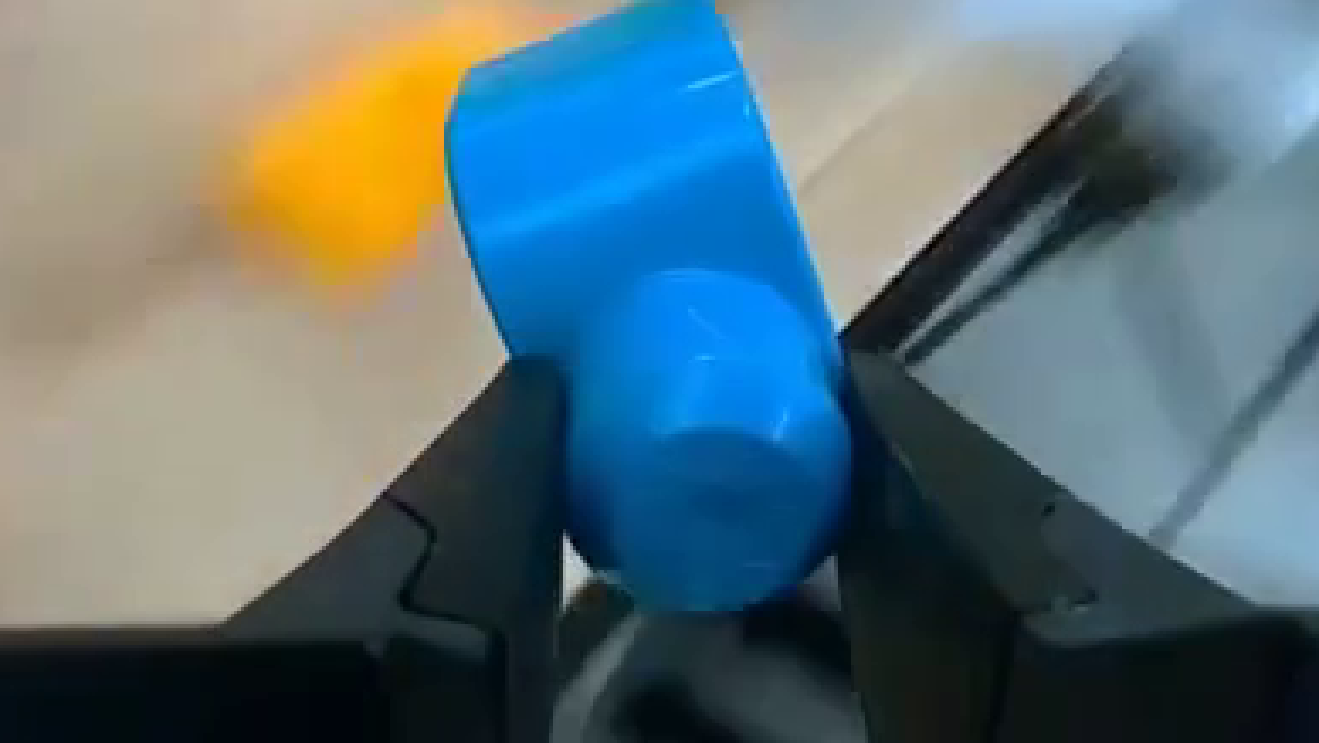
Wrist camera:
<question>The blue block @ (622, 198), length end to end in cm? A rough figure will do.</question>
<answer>6</answer>
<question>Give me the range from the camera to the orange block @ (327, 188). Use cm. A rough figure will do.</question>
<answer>25</answer>
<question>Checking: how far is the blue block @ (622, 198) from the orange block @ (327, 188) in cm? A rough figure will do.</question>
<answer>16</answer>
